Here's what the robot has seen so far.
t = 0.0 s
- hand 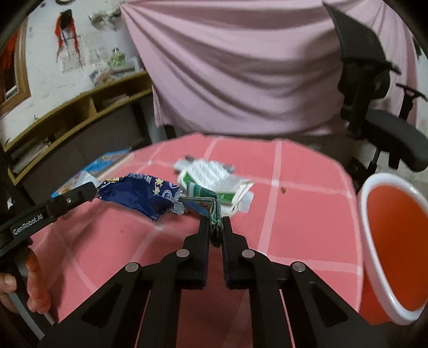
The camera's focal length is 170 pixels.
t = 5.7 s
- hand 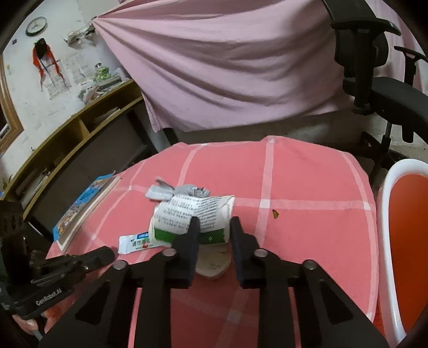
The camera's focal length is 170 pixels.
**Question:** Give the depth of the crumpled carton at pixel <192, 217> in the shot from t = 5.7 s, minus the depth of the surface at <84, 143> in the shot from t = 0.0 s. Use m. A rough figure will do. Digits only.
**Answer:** -0.72

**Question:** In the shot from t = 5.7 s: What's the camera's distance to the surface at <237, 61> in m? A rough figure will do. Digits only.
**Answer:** 0.64

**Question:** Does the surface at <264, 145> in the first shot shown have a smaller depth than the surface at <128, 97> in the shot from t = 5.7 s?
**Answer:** yes

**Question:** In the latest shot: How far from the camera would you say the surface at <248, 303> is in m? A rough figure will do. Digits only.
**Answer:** 0.09

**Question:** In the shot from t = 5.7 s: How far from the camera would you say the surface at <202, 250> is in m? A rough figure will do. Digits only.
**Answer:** 0.12

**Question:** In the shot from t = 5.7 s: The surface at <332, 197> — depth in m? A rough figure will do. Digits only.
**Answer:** 0.12

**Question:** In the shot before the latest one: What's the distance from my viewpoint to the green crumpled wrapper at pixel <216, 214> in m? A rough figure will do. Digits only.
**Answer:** 0.12

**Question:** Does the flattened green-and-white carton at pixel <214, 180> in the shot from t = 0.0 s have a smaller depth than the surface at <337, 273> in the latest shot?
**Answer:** no

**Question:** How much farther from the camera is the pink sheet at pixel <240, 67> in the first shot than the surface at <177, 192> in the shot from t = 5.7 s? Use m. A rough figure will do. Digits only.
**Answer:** 0.53

